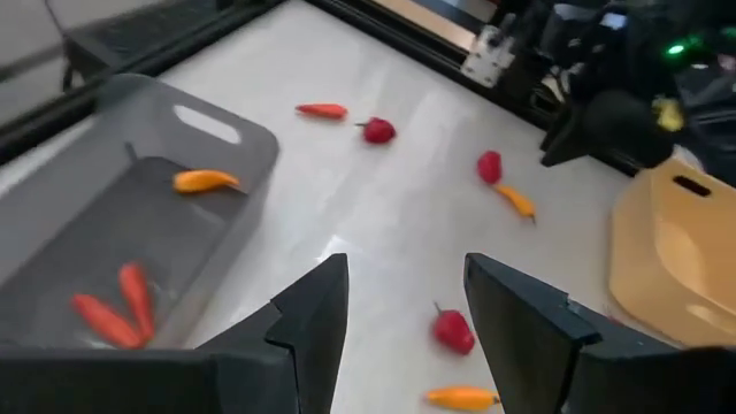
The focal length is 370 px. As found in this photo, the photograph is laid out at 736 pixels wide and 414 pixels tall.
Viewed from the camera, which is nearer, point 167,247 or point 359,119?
point 167,247

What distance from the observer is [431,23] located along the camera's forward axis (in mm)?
641

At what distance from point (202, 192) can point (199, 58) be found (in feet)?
0.656

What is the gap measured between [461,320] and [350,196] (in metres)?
0.160

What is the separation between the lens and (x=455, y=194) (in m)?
0.423

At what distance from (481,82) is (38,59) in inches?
69.83

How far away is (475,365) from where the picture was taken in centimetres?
31.3

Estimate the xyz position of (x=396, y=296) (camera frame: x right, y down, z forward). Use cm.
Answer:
(2.2, 7.5, 32.9)

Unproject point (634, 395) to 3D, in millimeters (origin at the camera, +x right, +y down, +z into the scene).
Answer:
(33, 23, 46)

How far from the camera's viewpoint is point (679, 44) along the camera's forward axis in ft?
0.889

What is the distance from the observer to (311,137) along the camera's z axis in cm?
41.1

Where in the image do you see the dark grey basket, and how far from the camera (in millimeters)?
(151,219), 304 millimeters

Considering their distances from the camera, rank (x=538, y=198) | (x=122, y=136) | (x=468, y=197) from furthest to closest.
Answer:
1. (x=538, y=198)
2. (x=468, y=197)
3. (x=122, y=136)

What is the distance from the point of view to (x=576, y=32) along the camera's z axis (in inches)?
11.35

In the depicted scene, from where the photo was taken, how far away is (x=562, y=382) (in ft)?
0.198

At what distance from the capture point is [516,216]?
1.412 feet

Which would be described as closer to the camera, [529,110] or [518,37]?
[518,37]

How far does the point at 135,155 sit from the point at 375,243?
22.9cm
